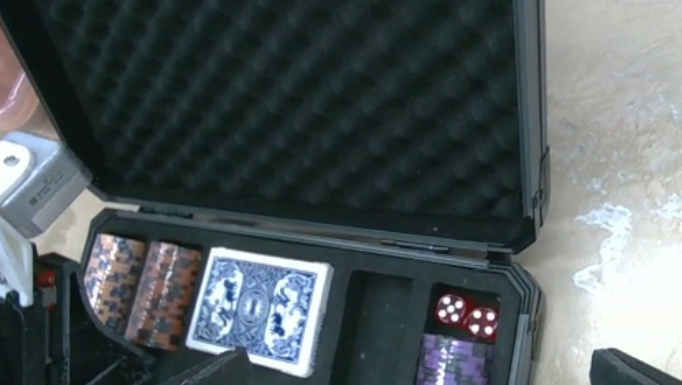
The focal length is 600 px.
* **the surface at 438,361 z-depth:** 30.4cm
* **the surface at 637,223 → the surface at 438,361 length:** 14.7cm
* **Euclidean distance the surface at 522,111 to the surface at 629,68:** 13.9cm
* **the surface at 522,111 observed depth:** 27.0cm
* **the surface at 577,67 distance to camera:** 37.5cm
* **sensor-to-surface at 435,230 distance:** 33.6cm
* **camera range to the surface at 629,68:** 35.9cm
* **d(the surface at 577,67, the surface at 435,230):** 15.1cm
